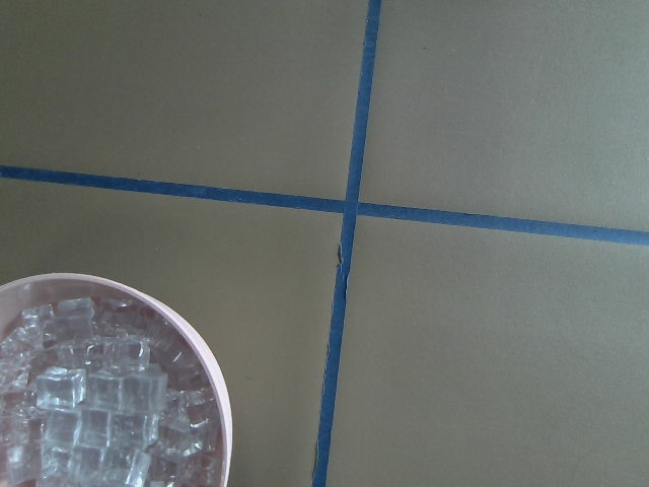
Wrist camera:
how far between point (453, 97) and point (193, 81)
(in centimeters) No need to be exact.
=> Around 21 centimeters
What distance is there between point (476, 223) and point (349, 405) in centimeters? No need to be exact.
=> Around 17 centimeters
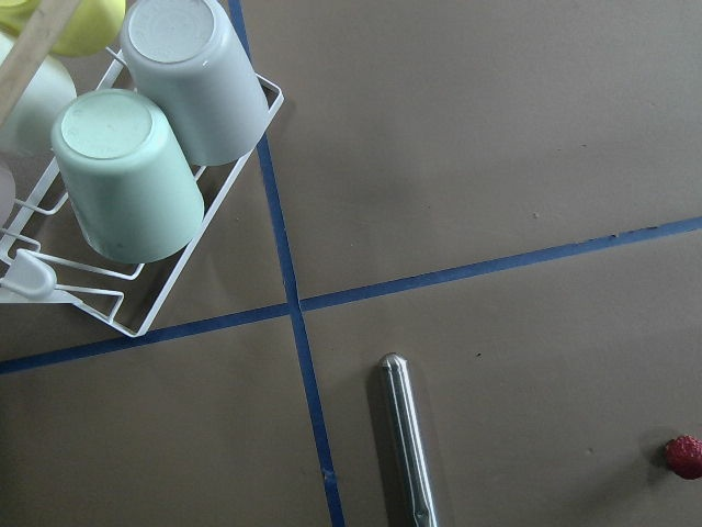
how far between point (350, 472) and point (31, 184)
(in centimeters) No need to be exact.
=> Around 34 centimeters
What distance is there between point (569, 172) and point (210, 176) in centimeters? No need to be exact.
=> Around 29 centimeters
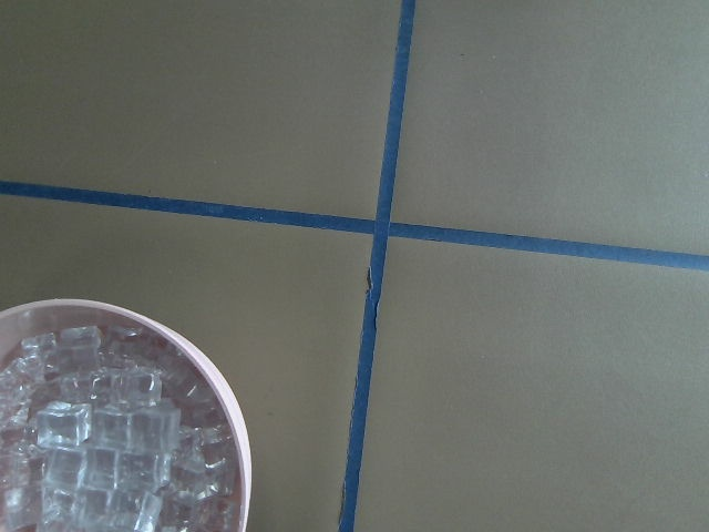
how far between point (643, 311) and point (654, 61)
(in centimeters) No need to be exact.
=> Around 18 centimeters
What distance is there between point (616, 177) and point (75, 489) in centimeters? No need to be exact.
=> Around 41 centimeters
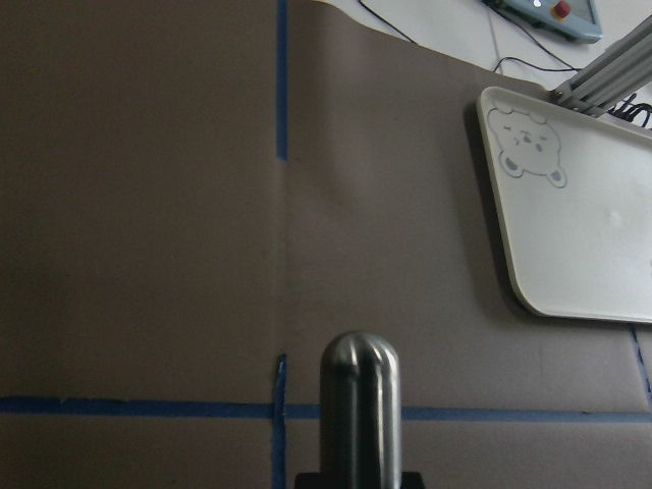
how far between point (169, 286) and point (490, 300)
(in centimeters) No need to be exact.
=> Around 29 centimeters
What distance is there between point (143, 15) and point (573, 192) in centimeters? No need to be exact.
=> Around 48 centimeters
